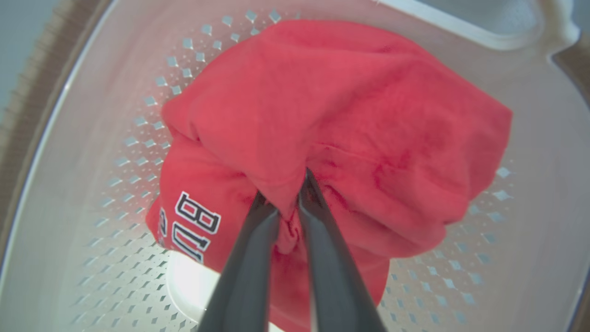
[INFO] pixel (49, 121) distance from viewpoint: 94 mm.
[INFO] distance from camera to pixel (124, 195): 157 mm.
[INFO] distance camera to pixel (188, 20): 125 mm.
[INFO] depth reading for pixel (95, 101): 110 mm.
[INFO] pixel (60, 211) camera range: 115 mm.
[INFO] depth at pixel (451, 33): 102 mm.
[INFO] depth reading for pixel (128, 106): 130 mm.
